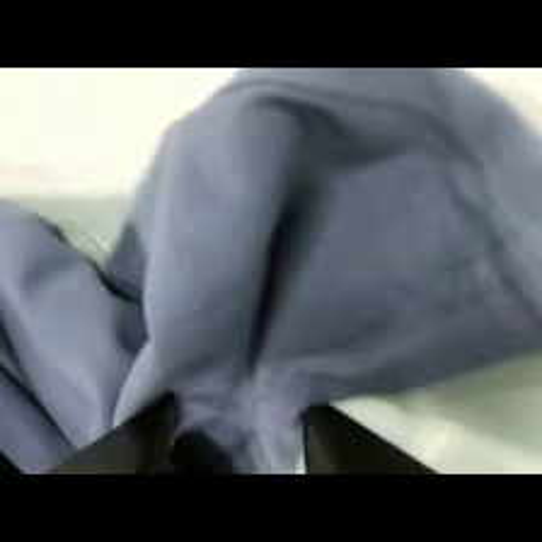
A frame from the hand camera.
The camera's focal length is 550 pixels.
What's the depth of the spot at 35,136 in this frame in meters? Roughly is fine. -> about 0.18 metres
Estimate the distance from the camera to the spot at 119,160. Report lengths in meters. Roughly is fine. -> about 0.16 metres
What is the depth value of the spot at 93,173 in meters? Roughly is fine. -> about 0.17 metres
